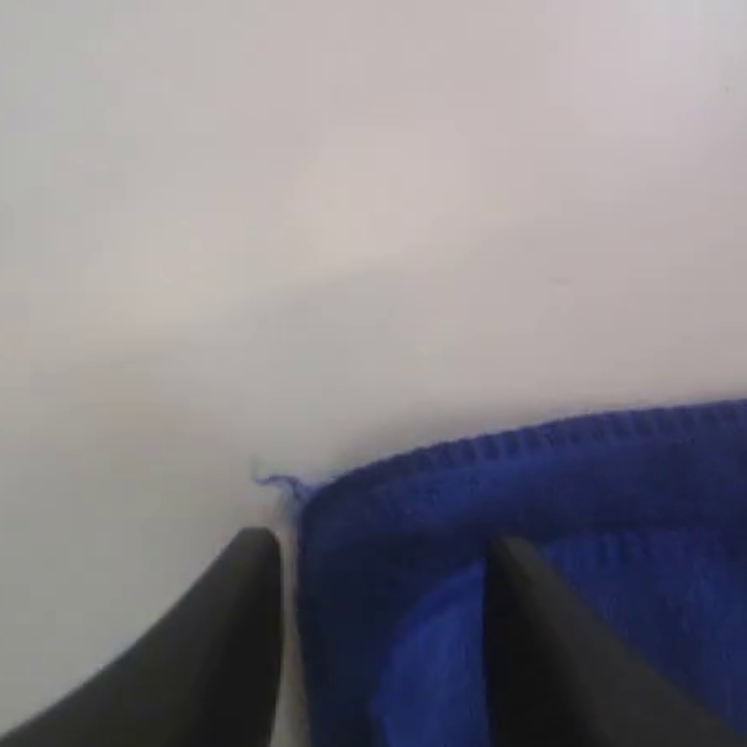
[request] What is the current distance between the fingertips and the deep blue terry cloth towel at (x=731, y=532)? Use inches.
[reply] 3.3
